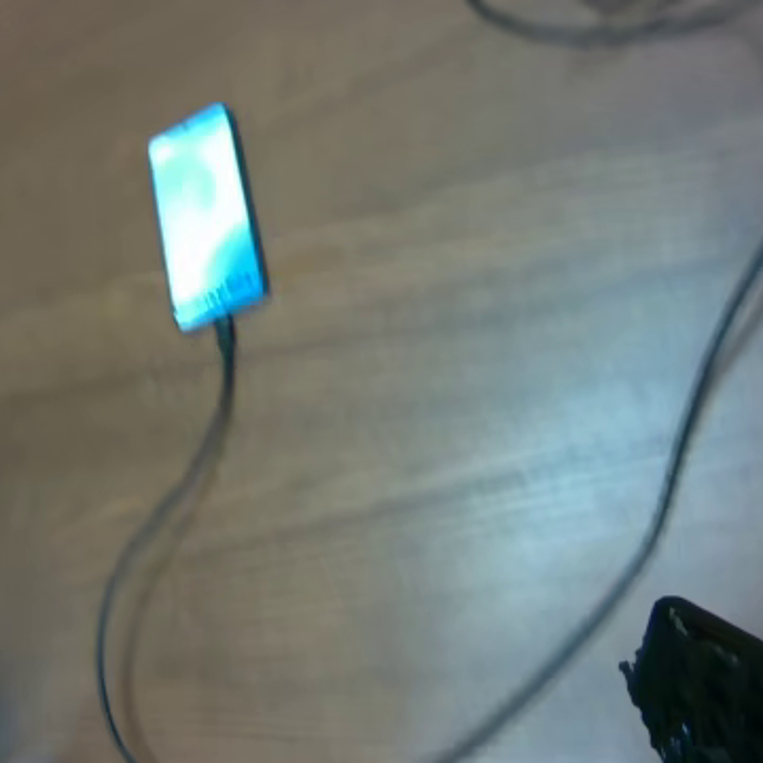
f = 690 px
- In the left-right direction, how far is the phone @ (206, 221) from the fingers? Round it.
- Left: 8 centimetres
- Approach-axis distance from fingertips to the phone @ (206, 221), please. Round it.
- 42 centimetres
